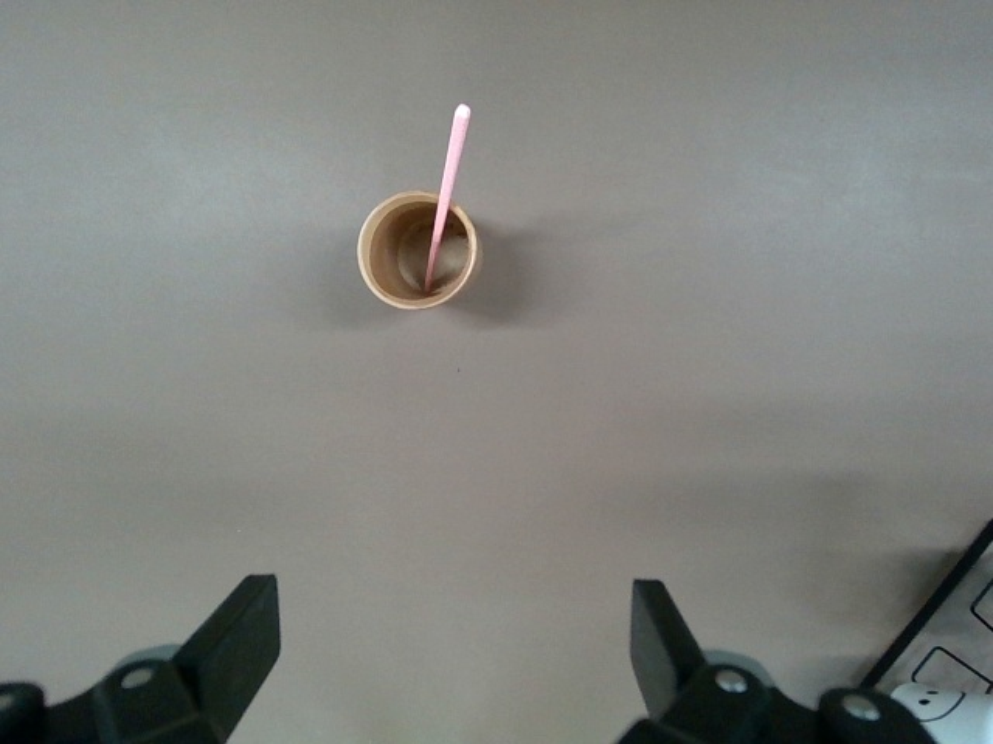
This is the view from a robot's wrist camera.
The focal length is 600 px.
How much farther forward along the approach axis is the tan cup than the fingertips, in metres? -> 0.359 m
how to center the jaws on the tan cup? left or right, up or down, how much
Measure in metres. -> left 0.075 m; up 0.119 m
